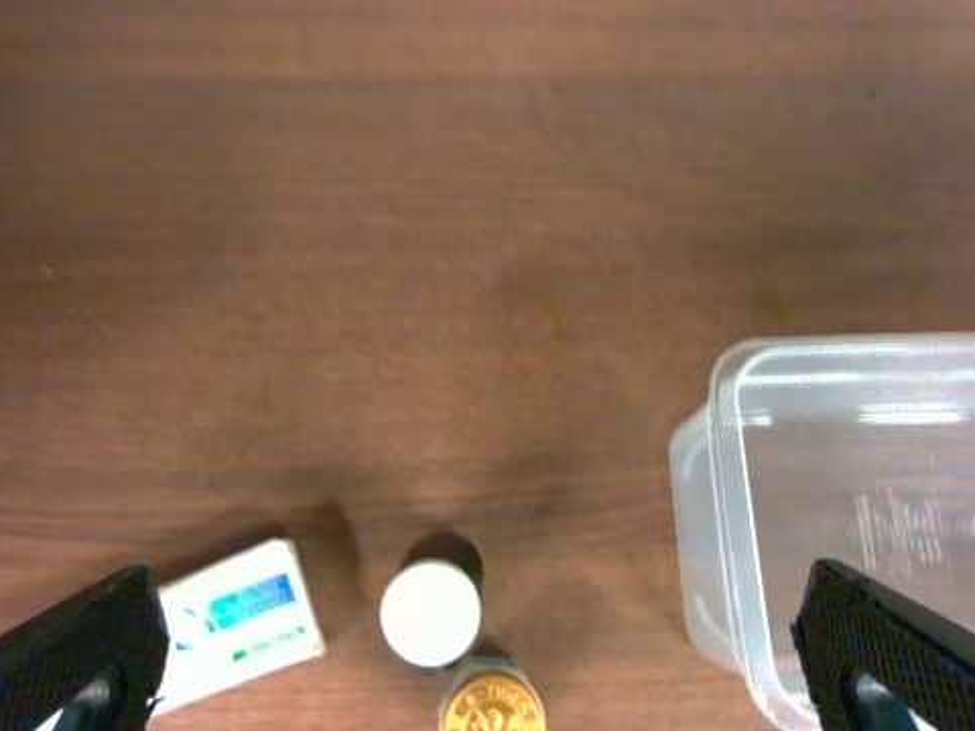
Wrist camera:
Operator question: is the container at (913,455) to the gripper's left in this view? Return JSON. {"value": false}
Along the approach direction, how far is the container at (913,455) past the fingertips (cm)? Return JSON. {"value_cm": 20.8}
